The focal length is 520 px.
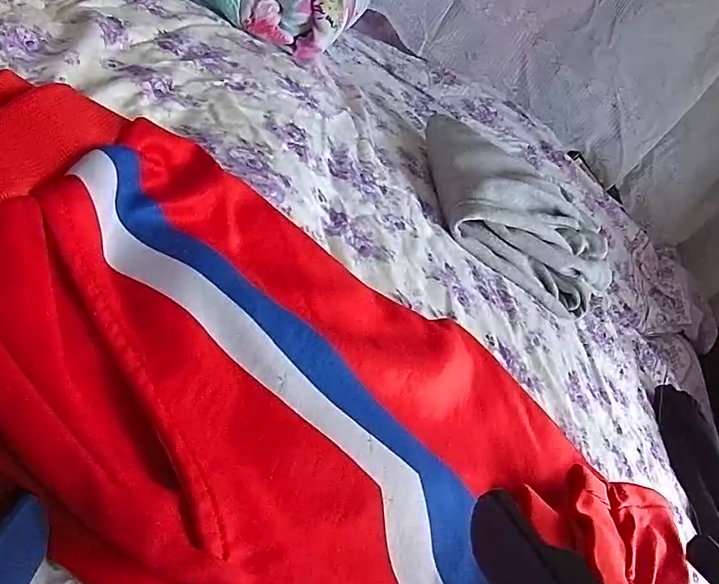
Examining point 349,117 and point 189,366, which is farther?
point 349,117

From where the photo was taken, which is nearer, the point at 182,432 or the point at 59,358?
the point at 59,358

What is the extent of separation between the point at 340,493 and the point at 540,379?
27.5 cm

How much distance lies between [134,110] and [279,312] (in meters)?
0.146

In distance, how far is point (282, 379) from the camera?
0.524 feet

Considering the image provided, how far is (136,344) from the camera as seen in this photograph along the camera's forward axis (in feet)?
0.408

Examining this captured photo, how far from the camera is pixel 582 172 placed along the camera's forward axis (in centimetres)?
88.0

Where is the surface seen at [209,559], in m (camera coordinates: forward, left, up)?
(0.103, 0.032, -0.060)

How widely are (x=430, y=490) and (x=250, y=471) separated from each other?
0.086 m

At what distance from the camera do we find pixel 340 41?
2.383ft

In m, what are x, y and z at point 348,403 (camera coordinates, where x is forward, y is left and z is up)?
(0.181, 0.003, -0.039)

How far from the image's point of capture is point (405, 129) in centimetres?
62.3

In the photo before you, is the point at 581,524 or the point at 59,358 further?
the point at 581,524

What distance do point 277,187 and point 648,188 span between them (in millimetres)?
935

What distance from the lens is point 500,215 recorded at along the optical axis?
1.522ft

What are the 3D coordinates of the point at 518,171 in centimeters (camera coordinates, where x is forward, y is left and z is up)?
(56.3, -18.3, 13.7)

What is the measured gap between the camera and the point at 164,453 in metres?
0.112

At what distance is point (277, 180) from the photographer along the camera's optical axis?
0.269 m

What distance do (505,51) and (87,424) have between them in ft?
3.065

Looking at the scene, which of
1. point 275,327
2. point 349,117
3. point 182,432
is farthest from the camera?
point 349,117

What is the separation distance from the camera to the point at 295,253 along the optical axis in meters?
0.210

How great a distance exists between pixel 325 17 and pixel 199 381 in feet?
1.510

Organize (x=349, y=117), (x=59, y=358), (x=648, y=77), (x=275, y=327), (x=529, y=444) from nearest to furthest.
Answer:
(x=59, y=358) < (x=275, y=327) < (x=529, y=444) < (x=349, y=117) < (x=648, y=77)
